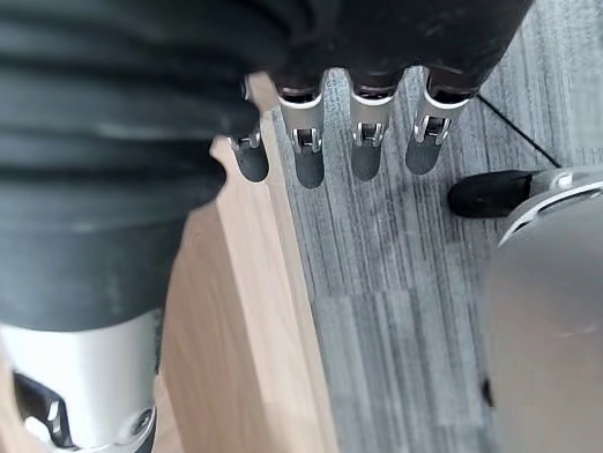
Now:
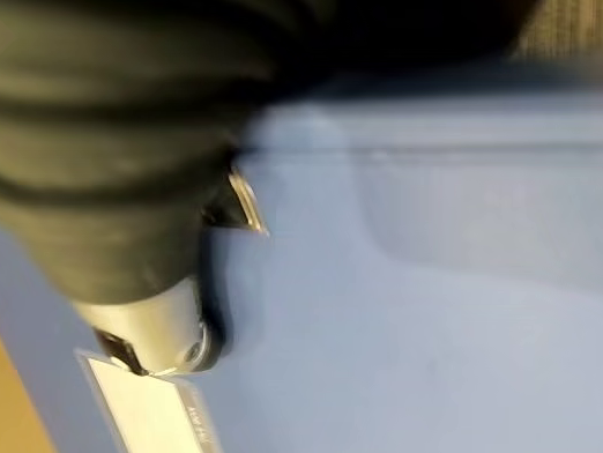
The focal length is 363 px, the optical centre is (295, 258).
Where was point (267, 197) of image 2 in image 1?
out of view
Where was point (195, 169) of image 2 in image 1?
on the gripper
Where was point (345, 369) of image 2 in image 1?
out of view
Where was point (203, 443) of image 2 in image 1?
out of view
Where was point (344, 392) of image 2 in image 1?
out of view
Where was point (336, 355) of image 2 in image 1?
out of view
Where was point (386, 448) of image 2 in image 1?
out of view
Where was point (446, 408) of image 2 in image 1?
out of view
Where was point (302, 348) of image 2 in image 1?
out of view
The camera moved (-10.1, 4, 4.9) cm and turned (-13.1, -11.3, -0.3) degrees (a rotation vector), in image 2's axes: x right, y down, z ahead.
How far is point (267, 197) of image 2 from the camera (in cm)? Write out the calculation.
Match in image 1: out of view, so can't triangulate
Depth by eye ≈ 7.4 cm
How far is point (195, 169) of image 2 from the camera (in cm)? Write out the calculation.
Match in image 1: it moves with the camera, so can't triangulate
Depth by eye ≈ 6.9 cm
